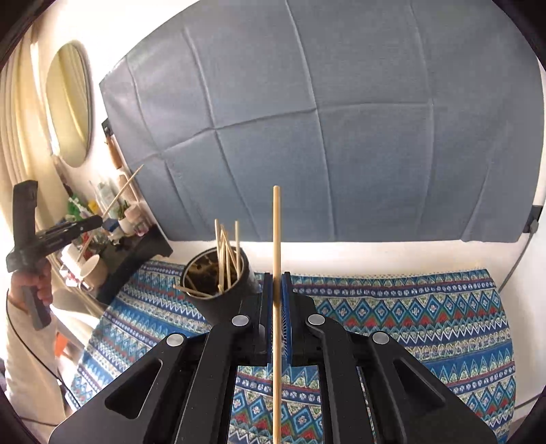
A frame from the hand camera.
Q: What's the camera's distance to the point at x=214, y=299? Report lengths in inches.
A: It's roughly 9.9 inches from the lens.
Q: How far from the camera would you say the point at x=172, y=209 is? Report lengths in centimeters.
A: 59.1 centimeters.
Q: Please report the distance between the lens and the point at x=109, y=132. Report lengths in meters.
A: Close to 0.470 meters.
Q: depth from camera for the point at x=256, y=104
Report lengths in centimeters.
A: Around 33.5 centimeters.
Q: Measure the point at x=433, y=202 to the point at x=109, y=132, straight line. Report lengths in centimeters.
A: My estimate is 90.9 centimeters.
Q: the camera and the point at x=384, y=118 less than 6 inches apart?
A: no
